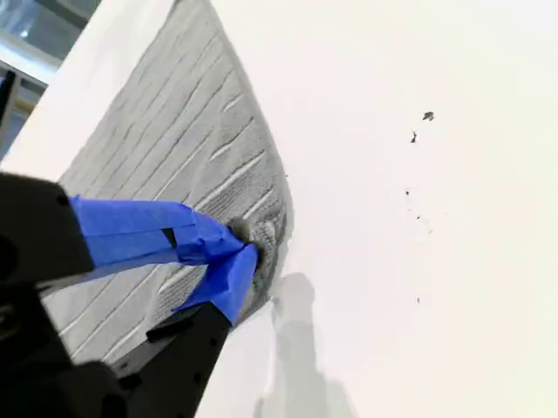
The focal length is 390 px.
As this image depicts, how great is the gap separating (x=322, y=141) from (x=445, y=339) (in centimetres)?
8.9

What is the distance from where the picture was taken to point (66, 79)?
0.524m

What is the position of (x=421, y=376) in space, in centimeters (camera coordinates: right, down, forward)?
(3.9, 4.7, 11.0)

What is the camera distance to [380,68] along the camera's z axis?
15.4cm

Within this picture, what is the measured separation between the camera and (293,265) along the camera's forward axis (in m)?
0.154

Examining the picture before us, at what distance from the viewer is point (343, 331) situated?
131mm

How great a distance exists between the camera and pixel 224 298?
4.17 inches

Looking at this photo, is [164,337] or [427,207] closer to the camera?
[164,337]

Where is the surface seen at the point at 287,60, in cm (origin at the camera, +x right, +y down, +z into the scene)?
(0.3, -7.4, 19.8)

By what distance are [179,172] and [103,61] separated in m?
0.272

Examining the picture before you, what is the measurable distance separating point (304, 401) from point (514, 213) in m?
0.088

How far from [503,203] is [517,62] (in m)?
0.044

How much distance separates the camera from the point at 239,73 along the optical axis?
22.5cm

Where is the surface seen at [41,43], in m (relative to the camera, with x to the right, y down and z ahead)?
(-1.380, -0.950, 2.261)

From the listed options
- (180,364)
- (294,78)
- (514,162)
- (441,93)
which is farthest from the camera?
(294,78)

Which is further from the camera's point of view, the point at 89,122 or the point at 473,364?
the point at 89,122

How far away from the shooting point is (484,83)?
0.403 ft

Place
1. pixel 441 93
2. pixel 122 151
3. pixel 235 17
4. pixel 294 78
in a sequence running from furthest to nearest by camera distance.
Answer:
pixel 122 151 > pixel 235 17 > pixel 294 78 > pixel 441 93

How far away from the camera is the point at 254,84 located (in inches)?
8.33

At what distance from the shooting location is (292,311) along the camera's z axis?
0.485 ft

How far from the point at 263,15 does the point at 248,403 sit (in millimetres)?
200

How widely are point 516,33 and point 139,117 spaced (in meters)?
0.257

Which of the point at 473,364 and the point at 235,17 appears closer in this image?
the point at 473,364
